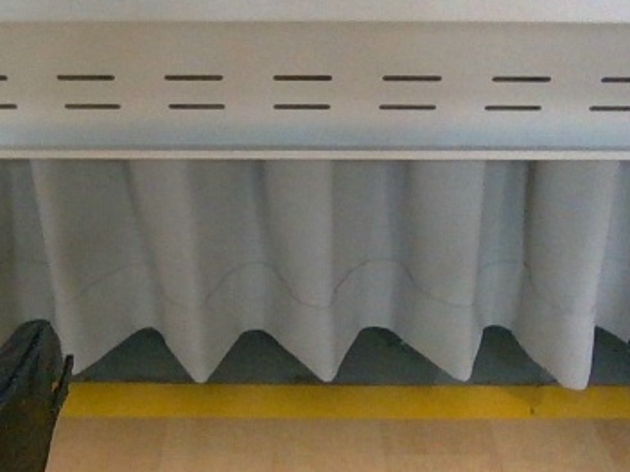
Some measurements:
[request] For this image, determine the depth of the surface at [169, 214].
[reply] 29.2 inches
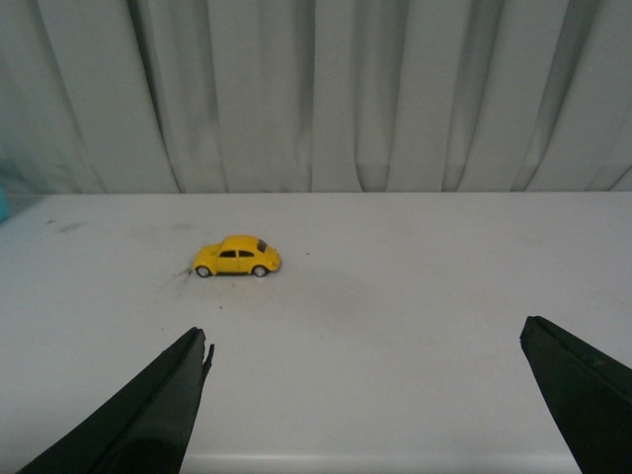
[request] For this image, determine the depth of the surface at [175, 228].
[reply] 26.2 inches
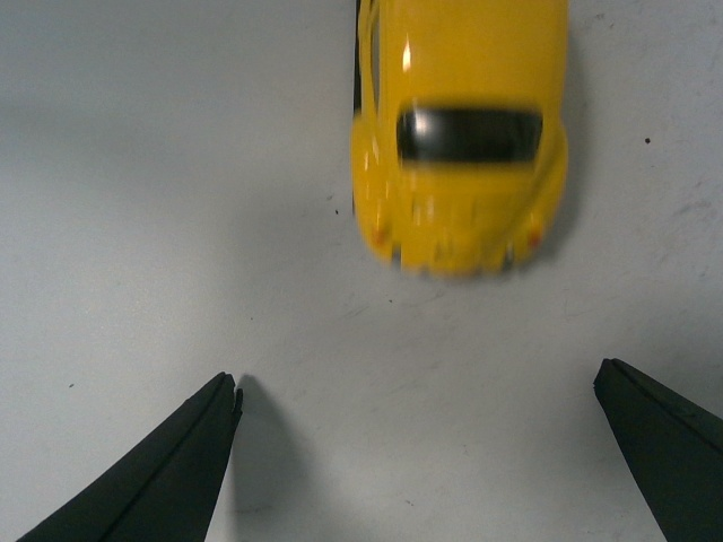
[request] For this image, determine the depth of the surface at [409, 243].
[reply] 3.7 inches
